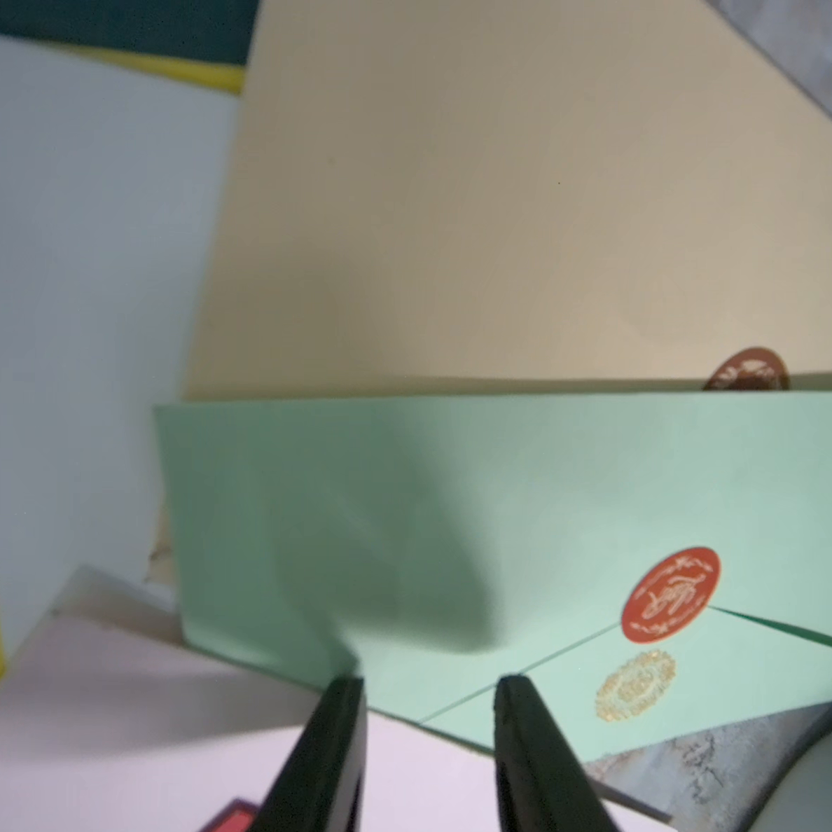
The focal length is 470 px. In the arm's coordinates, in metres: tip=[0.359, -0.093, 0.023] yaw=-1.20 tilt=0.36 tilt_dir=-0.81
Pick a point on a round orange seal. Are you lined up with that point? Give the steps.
Round orange seal: at (674, 590)
Going straight down, the gripper lands at: (410, 645)
Gap right in the image: about 0.072 m
Gap up in the image: about -0.001 m
Image right, in the arm's axes = (cos(yaw), sin(yaw)) = (cos(-1.20), sin(-1.20)) = (0.362, -0.932)
Image up, in the arm's axes = (-sin(yaw), cos(yaw)) = (0.932, 0.362)
Move = gap right * image right + gap up * image up = 0.072 * (0.362, -0.932) + (-0.001) * (0.932, 0.362) = (0.025, -0.067) m
Goal = tip + move = (0.359, -0.093) + (0.025, -0.067) = (0.384, -0.160) m
Distance to move = sqrt(0.025^2 + (-0.067)^2) = 0.072 m
Lined up (within 0.02 m)? 0.072 >= 0.02, so no
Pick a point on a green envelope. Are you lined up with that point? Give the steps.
Green envelope: at (435, 544)
Going straight down, the gripper lands at: (410, 645)
Gap right in the image: about 0.005 m
Gap up in the image: about 0.025 m
Image right, in the arm's axes = (cos(yaw), sin(yaw)) = (cos(-1.20), sin(-1.20)) = (0.362, -0.932)
Image up, in the arm's axes = (-sin(yaw), cos(yaw)) = (0.932, 0.362)
Move = gap right * image right + gap up * image up = 0.005 * (0.362, -0.932) + 0.025 * (0.932, 0.362) = (0.025, 0.004) m
Goal = tip + move = (0.359, -0.093) + (0.025, 0.004) = (0.384, -0.089) m
Distance to move = sqrt(0.025^2 + 0.004^2) = 0.025 m
Lined up (within 0.02 m)? 0.025 >= 0.02, so no
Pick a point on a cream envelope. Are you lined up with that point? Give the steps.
Cream envelope: at (534, 194)
Going straight down, the gripper lands at: (410, 645)
Gap right in the image: about 0.022 m
Gap up in the image: about 0.088 m
Image right, in the arm's axes = (cos(yaw), sin(yaw)) = (cos(-1.20), sin(-1.20)) = (0.362, -0.932)
Image up, in the arm's axes = (-sin(yaw), cos(yaw)) = (0.932, 0.362)
Move = gap right * image right + gap up * image up = 0.022 * (0.362, -0.932) + 0.088 * (0.932, 0.362) = (0.090, 0.011) m
Goal = tip + move = (0.359, -0.093) + (0.090, 0.011) = (0.449, -0.082) m
Distance to move = sqrt(0.090^2 + 0.011^2) = 0.091 m
Lined up (within 0.02 m)? 0.091 >= 0.02, so no
